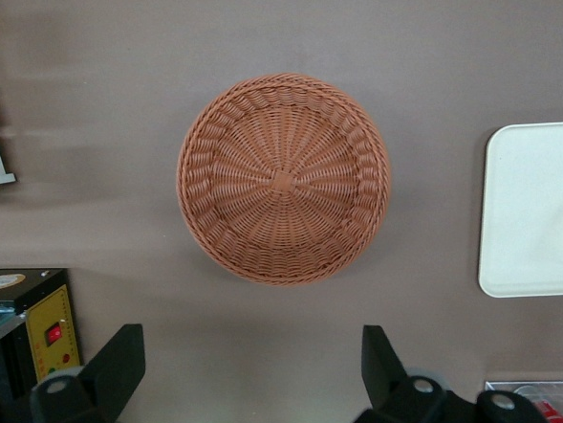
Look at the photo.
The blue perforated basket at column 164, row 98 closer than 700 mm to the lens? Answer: not in view
Give a pixel on the basket, and its distance along the optical axis in mm. Answer: column 283, row 178, 547 mm
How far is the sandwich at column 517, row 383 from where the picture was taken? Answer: can't see any sandwich
Can you see the tray? Answer: yes
